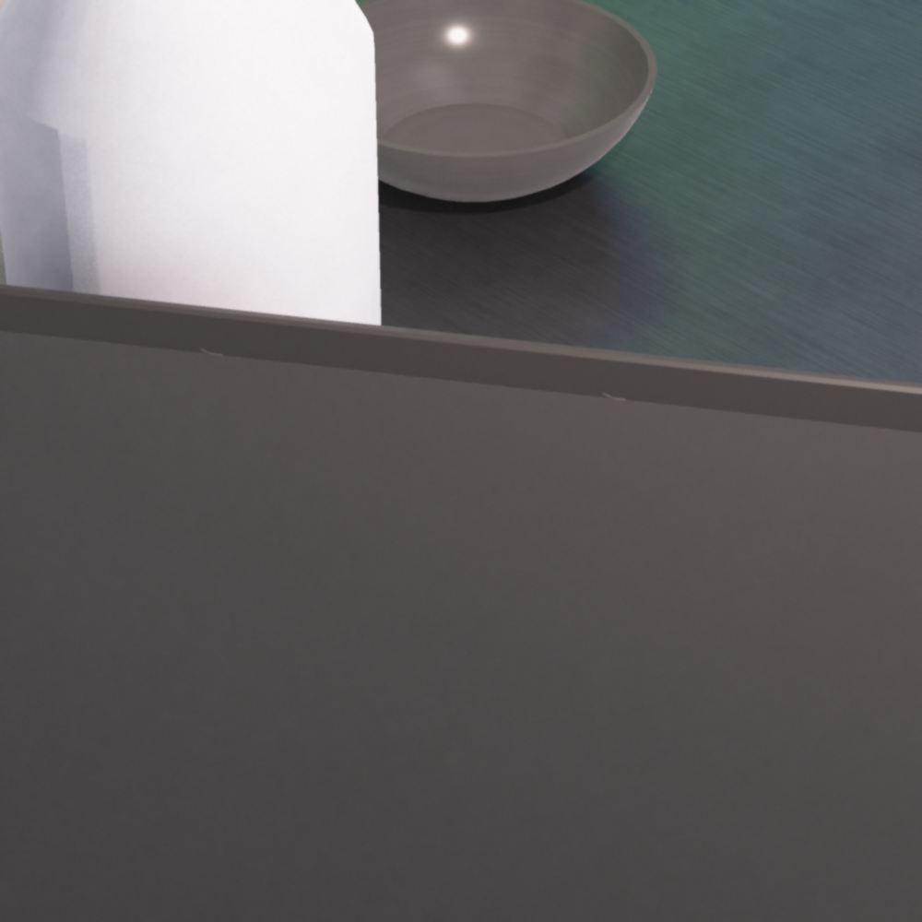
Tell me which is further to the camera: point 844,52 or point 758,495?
point 844,52

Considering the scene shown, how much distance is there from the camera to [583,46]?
43.27 inches

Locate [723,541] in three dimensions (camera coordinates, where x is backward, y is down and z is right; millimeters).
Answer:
(-606, 17, 55)

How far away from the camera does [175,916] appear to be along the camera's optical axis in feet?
2.113

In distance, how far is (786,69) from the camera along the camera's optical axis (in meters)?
1.138

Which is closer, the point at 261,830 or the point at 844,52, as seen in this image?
the point at 261,830

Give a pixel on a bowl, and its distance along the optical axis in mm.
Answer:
(501,92), 1109 mm

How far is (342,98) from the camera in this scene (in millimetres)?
638

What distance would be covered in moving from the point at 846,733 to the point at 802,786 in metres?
0.015

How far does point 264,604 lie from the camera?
24.69 inches

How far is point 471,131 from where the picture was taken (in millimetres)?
1091

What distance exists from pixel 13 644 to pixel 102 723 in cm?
2.6

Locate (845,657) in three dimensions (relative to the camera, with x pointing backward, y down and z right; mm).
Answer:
(-606, 41, 80)

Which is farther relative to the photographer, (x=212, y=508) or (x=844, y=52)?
(x=844, y=52)

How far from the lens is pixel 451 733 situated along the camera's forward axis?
24.59 inches

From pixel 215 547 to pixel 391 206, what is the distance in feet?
1.452

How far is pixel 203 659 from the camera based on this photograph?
2.074 ft

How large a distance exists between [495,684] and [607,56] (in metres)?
0.512
